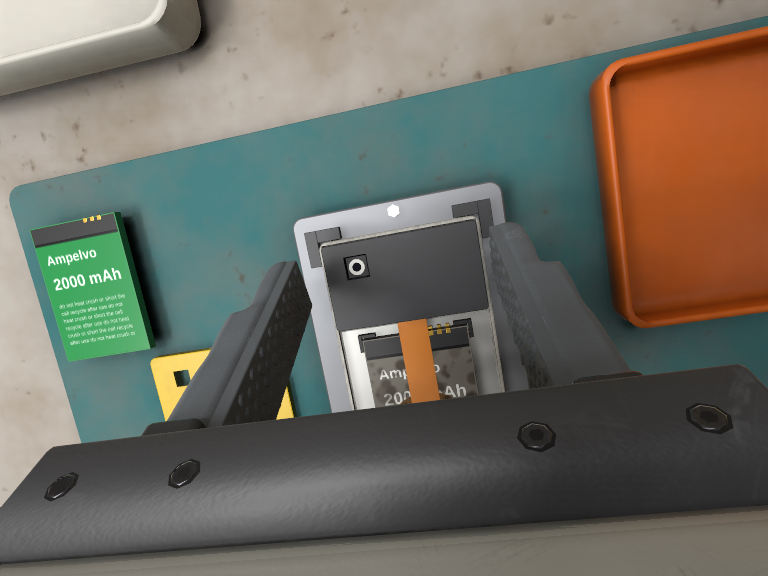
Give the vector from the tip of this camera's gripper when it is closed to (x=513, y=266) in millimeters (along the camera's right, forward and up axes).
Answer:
(31, -34, -1)

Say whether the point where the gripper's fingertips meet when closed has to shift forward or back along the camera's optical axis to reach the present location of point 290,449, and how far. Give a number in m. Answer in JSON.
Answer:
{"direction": "back", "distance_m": 0.089}

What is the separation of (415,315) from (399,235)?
0.108 feet

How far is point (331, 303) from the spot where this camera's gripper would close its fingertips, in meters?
0.04

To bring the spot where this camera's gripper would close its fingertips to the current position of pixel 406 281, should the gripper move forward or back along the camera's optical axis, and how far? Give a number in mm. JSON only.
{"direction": "forward", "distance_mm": 22}

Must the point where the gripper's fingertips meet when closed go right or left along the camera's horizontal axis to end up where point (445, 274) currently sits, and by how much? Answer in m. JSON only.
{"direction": "right", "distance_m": 0.020}

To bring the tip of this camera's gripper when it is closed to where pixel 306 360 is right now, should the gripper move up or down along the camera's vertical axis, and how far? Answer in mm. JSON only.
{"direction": "down", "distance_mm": 41}

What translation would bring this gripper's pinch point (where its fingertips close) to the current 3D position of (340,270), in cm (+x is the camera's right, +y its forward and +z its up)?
(-2.2, 2.4, 0.0)

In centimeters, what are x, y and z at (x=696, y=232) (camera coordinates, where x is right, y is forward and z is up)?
(12.5, 17.4, 2.2)

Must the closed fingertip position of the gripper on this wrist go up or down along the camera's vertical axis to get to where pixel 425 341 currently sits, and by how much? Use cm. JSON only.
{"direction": "down", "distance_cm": 2.9}

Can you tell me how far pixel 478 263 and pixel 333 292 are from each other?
5.9 cm

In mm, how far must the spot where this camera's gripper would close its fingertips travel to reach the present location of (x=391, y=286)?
24

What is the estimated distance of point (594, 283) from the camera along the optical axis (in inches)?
7.29

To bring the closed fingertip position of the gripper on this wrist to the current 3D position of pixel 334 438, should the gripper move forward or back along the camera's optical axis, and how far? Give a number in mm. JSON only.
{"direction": "back", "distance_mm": 89}

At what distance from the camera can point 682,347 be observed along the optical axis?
0.608 ft

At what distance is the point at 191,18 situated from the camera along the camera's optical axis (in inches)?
7.03

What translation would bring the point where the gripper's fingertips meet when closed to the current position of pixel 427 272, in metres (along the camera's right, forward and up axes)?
(0.013, 0.020, -0.001)

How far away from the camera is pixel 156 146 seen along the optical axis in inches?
7.96

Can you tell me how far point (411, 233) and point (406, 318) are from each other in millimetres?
34

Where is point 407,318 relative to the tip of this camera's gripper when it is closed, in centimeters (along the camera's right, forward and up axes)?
(0.6, 2.4, -1.9)
